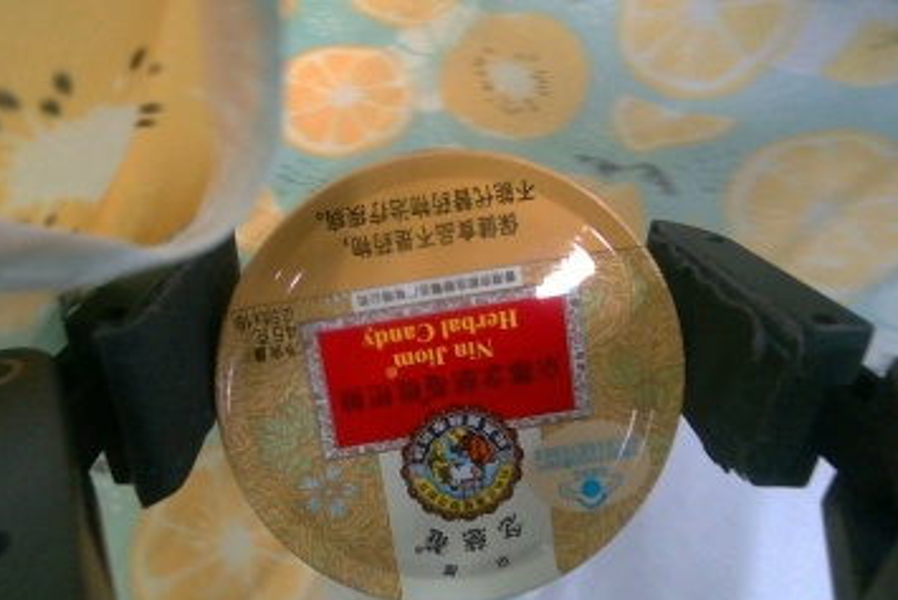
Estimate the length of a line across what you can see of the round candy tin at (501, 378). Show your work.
True span ≈ 6.8 cm
Edge pixels: (218, 378), (681, 378)
Span in the image = 681 − 218 = 463 px
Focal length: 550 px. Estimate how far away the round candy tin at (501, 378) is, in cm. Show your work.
Depth = focal length × true span ÷ span in the image = 550 × 6.8 ÷ 463 = 8.1 cm
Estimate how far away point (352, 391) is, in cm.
8.1
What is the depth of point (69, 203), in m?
0.178
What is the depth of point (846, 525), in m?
0.066
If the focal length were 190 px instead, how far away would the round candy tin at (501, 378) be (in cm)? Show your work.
Depth = focal length × true span ÷ span in the image = 190 × 6.8 ÷ 463 = 2.8 cm
